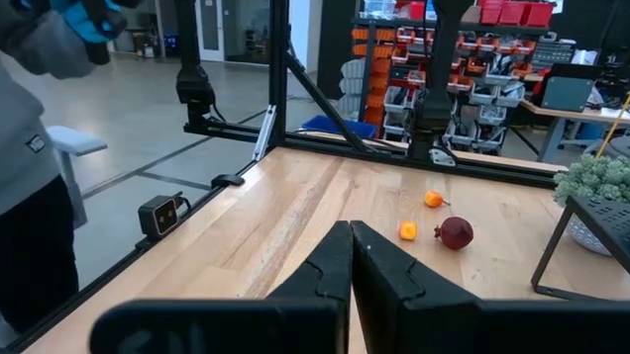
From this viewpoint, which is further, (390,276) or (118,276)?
(118,276)

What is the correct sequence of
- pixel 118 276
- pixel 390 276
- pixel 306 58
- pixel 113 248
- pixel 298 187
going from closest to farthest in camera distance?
pixel 390 276 < pixel 118 276 < pixel 298 187 < pixel 113 248 < pixel 306 58

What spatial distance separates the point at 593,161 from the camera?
49.2cm

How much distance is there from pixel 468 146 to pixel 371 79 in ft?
3.355

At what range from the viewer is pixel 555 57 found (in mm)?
3559

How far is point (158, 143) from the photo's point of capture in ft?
10.251

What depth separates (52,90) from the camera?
455.0 centimetres

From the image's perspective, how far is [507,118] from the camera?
7.245 ft

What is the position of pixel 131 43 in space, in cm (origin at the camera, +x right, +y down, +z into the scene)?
(-297.6, -217.4, 519.5)

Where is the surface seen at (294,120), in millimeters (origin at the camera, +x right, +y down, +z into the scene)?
(-225, -632, 3586)

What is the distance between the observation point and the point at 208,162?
2792 mm

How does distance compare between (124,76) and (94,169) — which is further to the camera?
(124,76)

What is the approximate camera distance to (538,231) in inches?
21.44

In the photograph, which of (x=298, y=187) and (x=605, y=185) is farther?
(x=298, y=187)

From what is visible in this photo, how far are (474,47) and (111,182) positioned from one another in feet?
8.960

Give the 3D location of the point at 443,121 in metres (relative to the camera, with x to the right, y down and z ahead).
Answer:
(0.286, -0.124, 0.713)

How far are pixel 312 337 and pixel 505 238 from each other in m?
0.583

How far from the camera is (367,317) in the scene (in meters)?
0.081

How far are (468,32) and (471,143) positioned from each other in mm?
761

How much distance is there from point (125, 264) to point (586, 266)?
2.125ft

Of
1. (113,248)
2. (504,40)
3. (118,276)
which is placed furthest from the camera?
(504,40)

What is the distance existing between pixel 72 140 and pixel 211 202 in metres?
0.652

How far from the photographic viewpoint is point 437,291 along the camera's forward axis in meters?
0.060
